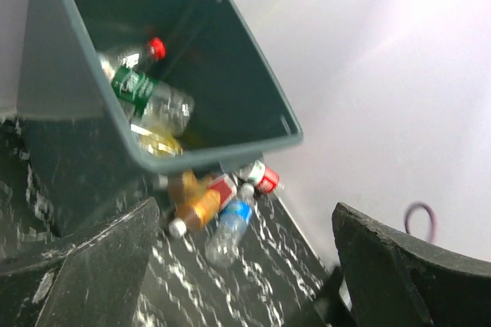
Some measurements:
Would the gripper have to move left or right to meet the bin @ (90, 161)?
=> left
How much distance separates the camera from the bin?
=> 0.306 metres
